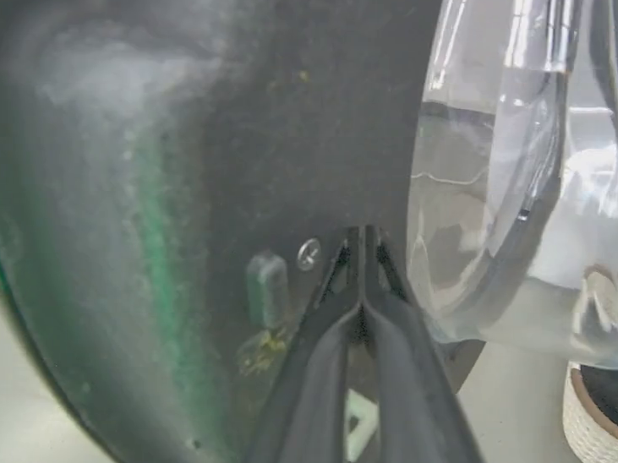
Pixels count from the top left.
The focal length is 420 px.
Input: Give the depth of the spot at x=504, y=427 relative to the camera. [centimeters]
Output: 52.3 cm
Input: At what distance from the camera does the spot at x=538, y=395 appear? [centimeters]
Output: 54.1 cm
Input: So how far away from us is the spot at x=519, y=367 in this picture? [centimeters]
Output: 57.7 cm
